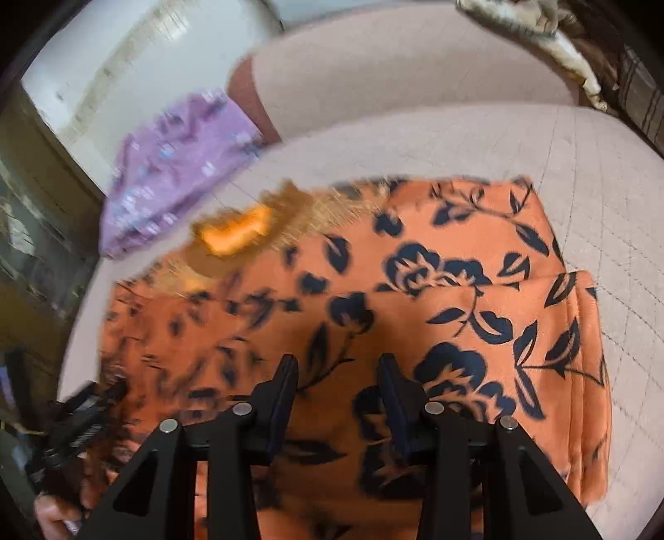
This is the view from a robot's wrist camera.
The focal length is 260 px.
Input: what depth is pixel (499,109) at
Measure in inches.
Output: ~9.9 in.
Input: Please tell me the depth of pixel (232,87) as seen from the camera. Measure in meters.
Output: ~0.357 m.
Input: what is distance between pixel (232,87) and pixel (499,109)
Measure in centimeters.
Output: ~48.2 cm.
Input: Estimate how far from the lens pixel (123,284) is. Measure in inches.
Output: ~10.4 in.
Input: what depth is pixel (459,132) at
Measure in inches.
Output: ~9.3 in.
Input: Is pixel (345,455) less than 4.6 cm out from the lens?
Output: No.
